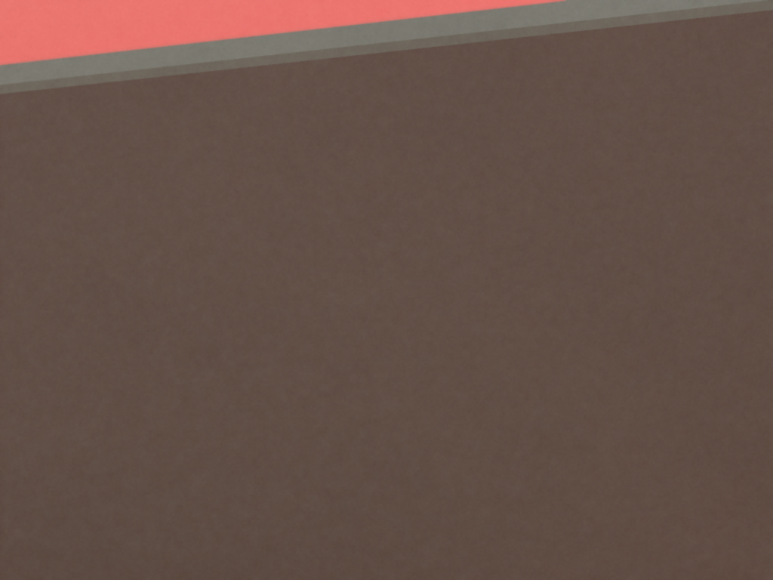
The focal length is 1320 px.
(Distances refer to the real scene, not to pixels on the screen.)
### Estimate the distance that separates pixel (377, 146) and pixel (8, 347).
around 3.4 inches

### Along the viewing direction, how far away is pixel (51, 132)?
around 8.2 inches

### Which is closer to where the photo was taken from, pixel (109, 44) or pixel (558, 269)?
pixel (558, 269)

### Estimate the distance from the camera to pixel (140, 374).
around 9.6 inches

### Is it more than 5 inches from the camera to pixel (8, 347)? Answer yes or no.
yes

